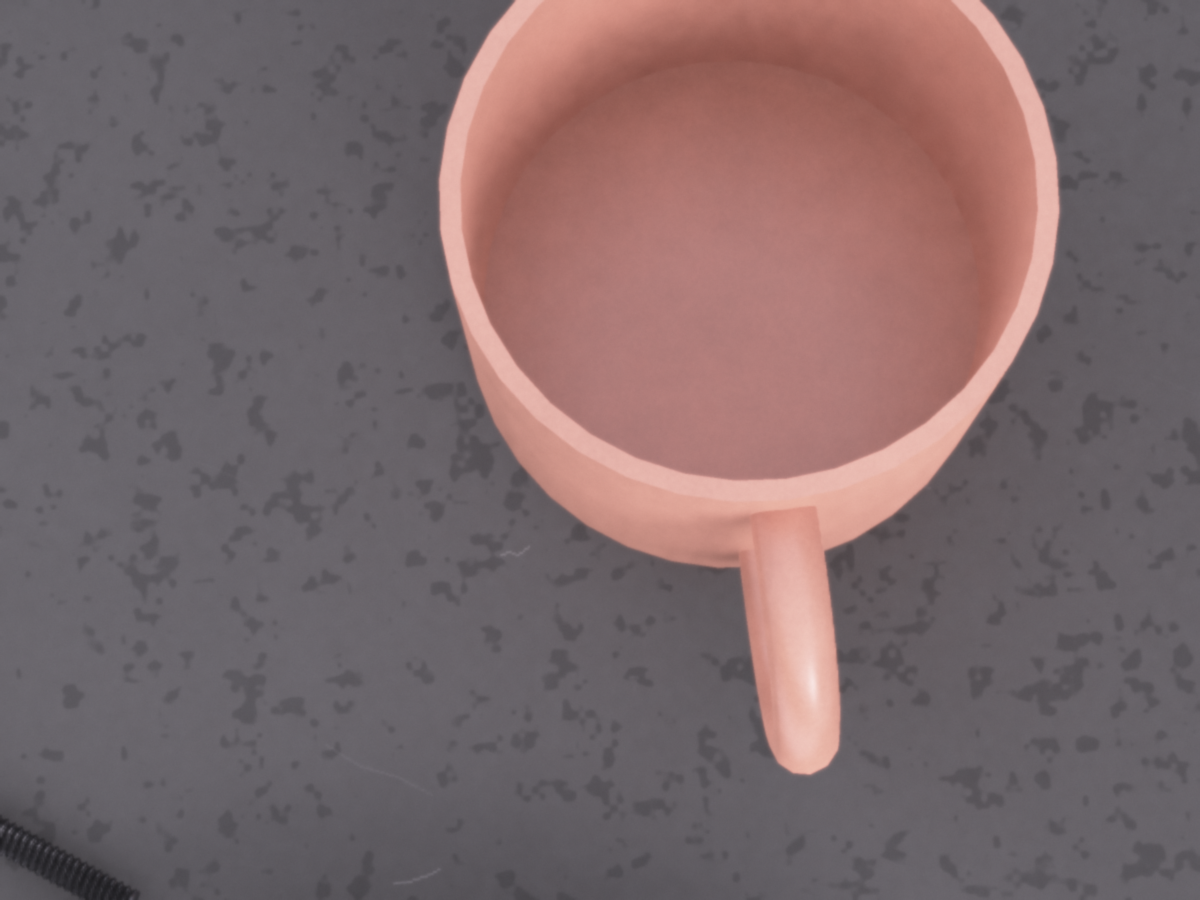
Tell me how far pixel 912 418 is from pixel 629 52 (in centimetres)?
7.6

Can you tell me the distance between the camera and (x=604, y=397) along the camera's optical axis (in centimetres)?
50.4

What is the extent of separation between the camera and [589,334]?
506mm

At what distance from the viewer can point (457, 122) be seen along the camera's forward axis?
43.7cm

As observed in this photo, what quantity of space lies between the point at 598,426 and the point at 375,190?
56mm

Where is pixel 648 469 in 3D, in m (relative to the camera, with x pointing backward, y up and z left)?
(-0.428, -0.003, -0.007)

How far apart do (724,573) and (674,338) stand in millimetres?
40

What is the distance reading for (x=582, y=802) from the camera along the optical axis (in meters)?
0.497

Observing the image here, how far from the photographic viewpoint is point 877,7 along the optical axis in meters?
0.464

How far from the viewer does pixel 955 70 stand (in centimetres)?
46.2

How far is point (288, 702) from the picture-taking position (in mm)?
500

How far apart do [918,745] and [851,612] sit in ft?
0.080

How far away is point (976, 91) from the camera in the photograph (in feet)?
1.503

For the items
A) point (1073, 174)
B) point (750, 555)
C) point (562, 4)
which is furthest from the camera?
point (1073, 174)

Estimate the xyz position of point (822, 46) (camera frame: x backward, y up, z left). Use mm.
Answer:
(-495, 66, -36)

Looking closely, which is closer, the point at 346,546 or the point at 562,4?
the point at 562,4

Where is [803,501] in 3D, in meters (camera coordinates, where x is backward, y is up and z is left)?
(-0.432, -0.007, -0.029)

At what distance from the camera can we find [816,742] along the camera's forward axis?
0.442m

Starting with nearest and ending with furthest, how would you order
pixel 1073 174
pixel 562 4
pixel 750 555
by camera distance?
pixel 562 4, pixel 750 555, pixel 1073 174

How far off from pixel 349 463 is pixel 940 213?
0.107 m

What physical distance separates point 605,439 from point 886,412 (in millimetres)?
47

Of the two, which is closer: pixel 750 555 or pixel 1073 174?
pixel 750 555

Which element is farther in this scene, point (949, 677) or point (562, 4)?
point (949, 677)
